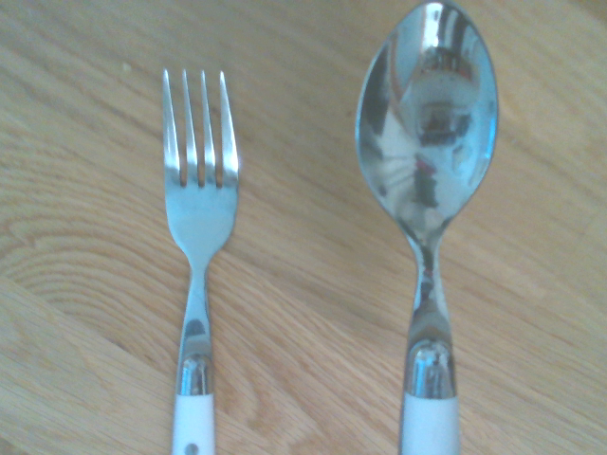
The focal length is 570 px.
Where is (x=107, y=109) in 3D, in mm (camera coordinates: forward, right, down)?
(217, -74, -42)

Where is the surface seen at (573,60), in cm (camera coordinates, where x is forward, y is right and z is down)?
(21.9, 10.1, -6.1)

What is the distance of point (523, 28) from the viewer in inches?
8.57

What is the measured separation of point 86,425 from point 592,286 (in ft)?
0.654

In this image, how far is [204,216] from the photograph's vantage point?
0.709ft

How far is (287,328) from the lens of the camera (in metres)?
0.221

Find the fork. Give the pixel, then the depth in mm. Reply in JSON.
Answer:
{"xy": [197, 228], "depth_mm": 216}

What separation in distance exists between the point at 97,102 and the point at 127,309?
7.9 centimetres

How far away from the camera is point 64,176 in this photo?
217 mm

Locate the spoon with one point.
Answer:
[426,181]

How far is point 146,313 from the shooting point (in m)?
0.219

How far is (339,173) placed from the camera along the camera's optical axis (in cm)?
22.0

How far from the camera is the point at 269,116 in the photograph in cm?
21.8

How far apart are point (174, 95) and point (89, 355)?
103 millimetres

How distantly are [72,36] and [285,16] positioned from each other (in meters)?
0.079

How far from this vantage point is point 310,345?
0.725 feet
